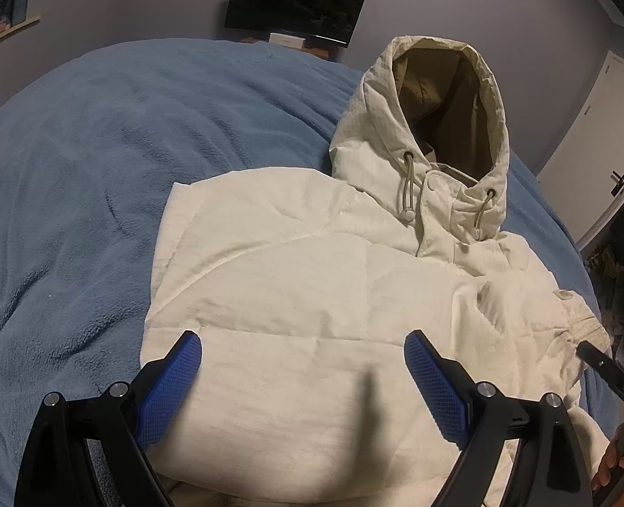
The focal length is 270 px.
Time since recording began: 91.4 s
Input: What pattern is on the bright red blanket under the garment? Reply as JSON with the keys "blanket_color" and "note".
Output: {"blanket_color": "blue", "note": "The blanket is not red; it is plain blue with no printed pattern."}
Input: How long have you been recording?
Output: 91.4 seconds
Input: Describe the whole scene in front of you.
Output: A cream padded jacket is laid out on a bed with a fuzzy blue cover, partly folded, with its hood standing up at the top. My two gripper fingers with blue textured pads reach in from the bottom, and part of a hand holding something dark is at the right edge. Behind the bed are grey walls, a dark screen and a white door.
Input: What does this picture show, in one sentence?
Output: It shows a cream hooded jacket lying partly folded on a blue blanket, seen from above a gripper with blue finger pads.
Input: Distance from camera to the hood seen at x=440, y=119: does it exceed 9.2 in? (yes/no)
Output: yes
